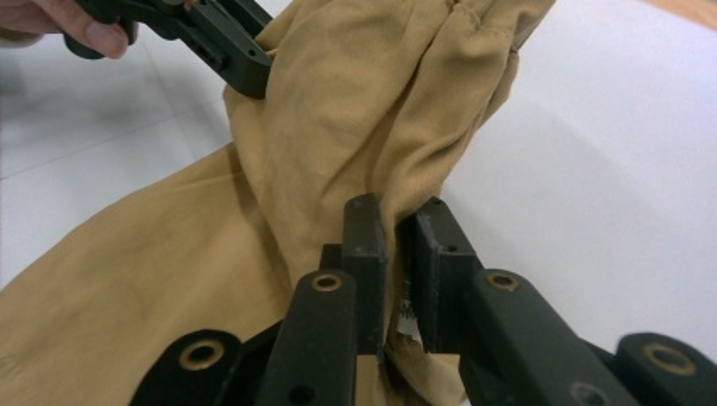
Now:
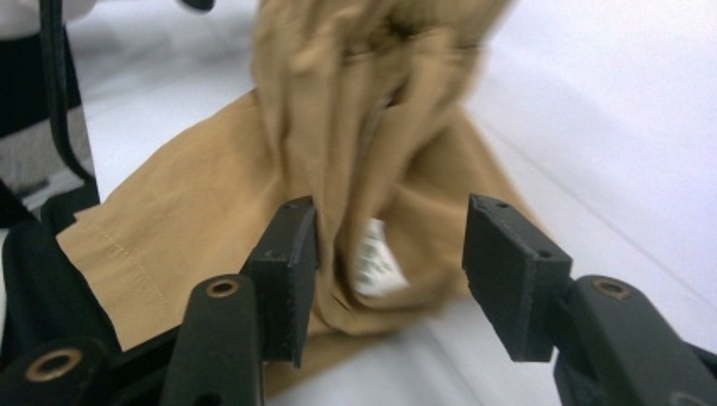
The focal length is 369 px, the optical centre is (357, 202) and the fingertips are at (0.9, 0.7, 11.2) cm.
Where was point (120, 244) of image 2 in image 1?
[12, 357]
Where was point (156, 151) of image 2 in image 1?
[74, 229]
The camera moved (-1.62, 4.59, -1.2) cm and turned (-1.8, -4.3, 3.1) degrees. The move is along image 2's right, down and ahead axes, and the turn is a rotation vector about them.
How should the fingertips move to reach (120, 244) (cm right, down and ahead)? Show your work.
Same point in image 1: (12, 357)
Lens distortion: small
With the camera's turn undone = (12, 357) rotated by (1.8, 4.3, -3.1) degrees = (72, 351)
Shift in y = 351 - 244 = 107 px
Pixels from centre = 351 - 202 = 149 px
Depth = (focal length * move down - pixels from centre * move ahead) / shift = (369 * 4.59 - 149 * (-1.2)) / 107 = (1693.71 - (-178.8)) / 107 = 1872.51 / 107 = 17.5 cm
Right of the camera ~ -11.4 cm
Down from the camera ~ 2.0 cm
From the fingertips = (right, down, depth) - fingertips = (-11.4, 2.0, 17.5) - (0.9, 0.7, 11.2) = (-12.3, 1.3, 6.3) cm
If I closed now, would that point be between the fingertips? no
